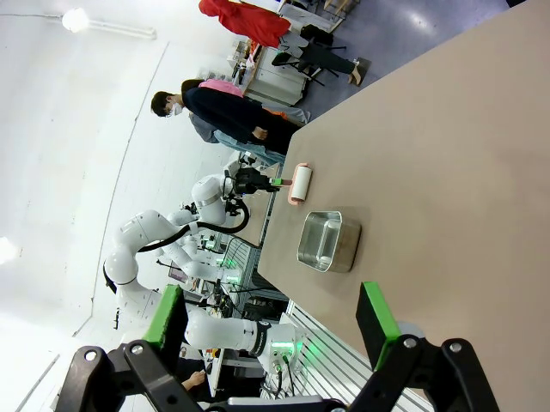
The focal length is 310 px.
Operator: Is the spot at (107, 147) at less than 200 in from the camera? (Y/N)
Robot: Y
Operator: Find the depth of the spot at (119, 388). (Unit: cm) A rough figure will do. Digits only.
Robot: 9
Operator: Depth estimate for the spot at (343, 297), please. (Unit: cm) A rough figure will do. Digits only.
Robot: 61
